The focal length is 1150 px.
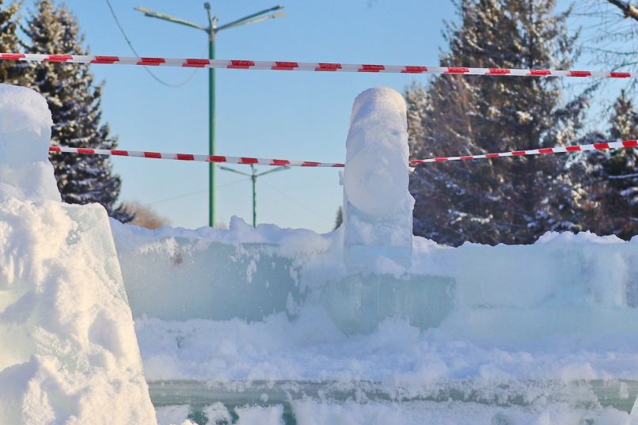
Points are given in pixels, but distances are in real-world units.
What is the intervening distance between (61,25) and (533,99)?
18.1m

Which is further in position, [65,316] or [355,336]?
[355,336]

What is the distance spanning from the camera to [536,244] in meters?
4.76

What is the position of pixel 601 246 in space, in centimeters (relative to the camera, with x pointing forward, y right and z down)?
(462, 113, 14)

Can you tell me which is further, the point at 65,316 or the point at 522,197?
the point at 522,197

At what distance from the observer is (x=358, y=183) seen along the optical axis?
4716mm

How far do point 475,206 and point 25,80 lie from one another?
39.8ft

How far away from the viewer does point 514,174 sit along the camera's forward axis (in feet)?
88.3

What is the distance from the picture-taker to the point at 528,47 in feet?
91.8

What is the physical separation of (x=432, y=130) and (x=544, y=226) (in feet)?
23.0

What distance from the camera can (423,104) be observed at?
40490mm

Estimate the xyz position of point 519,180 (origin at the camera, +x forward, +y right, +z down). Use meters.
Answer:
(26.95, 4.69, -0.75)

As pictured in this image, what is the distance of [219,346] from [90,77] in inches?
1488

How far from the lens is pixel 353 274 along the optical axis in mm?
4609

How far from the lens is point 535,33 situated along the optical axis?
28.2 m

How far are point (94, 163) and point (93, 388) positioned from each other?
111 ft

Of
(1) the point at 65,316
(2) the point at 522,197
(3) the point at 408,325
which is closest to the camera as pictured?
(1) the point at 65,316

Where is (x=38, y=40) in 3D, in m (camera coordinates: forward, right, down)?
(36.23, -8.71, -5.32)

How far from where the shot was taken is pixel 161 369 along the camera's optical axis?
3766 mm

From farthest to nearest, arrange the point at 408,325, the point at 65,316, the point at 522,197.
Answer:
the point at 522,197 > the point at 408,325 > the point at 65,316

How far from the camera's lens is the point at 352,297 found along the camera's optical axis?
457cm

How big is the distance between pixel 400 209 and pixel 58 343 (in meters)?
1.86

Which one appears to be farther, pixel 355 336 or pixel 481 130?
pixel 481 130
